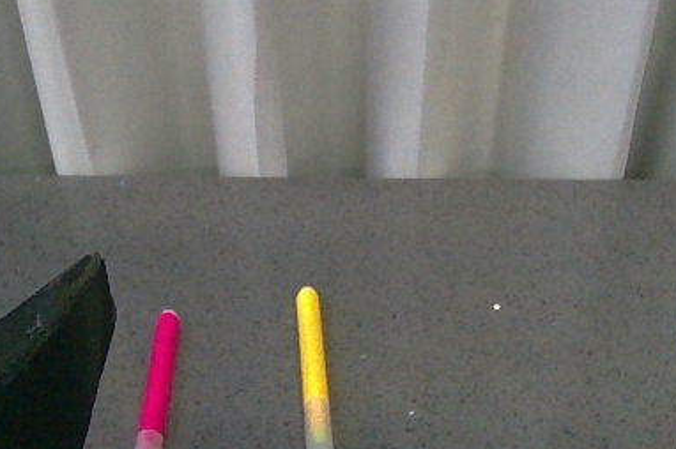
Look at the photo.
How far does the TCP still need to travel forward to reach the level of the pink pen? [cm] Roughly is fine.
24 cm
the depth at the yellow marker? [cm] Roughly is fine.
44 cm
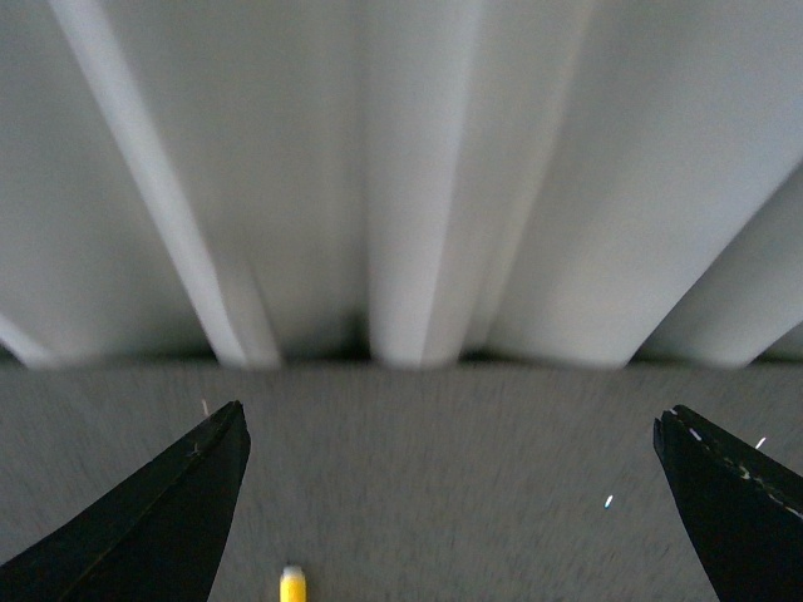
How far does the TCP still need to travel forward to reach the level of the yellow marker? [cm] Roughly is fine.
11 cm
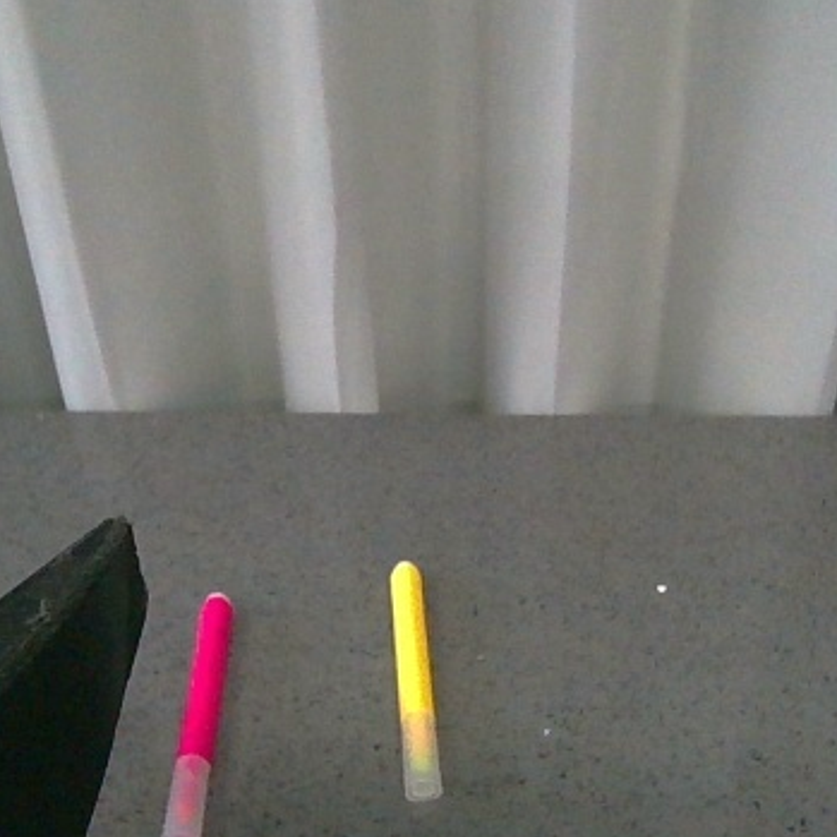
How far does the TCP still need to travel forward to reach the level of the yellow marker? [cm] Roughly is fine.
22 cm
